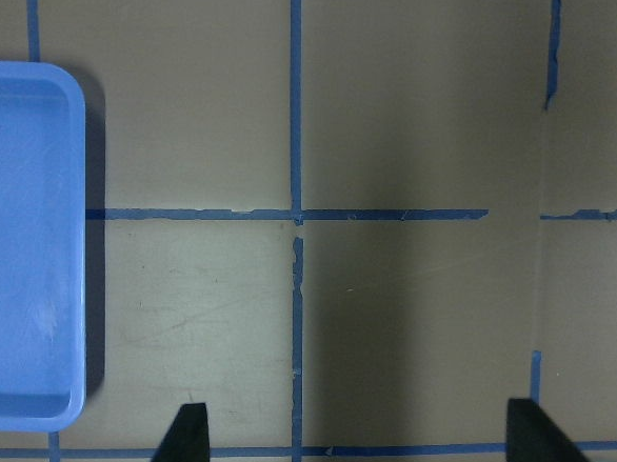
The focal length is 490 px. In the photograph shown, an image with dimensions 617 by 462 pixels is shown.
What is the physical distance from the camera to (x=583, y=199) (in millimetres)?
470

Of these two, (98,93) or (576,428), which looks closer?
(98,93)

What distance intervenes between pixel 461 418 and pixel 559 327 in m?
0.134

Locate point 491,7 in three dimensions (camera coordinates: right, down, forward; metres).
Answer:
(0.170, -0.208, 0.449)

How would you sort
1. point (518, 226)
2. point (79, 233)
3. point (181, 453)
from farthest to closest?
point (518, 226) → point (79, 233) → point (181, 453)

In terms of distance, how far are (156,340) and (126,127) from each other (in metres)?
0.203

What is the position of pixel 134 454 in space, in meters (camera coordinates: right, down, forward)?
(-0.173, 0.222, 0.485)

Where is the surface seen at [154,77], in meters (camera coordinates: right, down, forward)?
(-0.141, -0.141, 0.449)

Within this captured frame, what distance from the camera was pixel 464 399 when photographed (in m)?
0.486

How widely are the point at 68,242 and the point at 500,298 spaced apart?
16.43 inches

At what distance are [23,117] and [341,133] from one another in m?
0.291

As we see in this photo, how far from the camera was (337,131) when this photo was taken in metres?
0.457

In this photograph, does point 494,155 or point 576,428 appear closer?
point 494,155

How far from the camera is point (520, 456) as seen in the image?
13.5cm

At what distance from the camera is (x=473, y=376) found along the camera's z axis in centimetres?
48.4

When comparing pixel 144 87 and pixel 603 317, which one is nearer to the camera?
pixel 144 87

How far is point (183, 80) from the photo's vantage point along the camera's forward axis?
450 mm

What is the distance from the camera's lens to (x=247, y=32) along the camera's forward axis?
0.447 meters

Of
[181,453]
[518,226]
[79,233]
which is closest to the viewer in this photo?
[181,453]

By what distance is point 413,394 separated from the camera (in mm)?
484

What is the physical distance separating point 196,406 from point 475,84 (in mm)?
413

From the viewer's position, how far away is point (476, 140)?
0.461 m

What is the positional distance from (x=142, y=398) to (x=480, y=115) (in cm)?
42.6
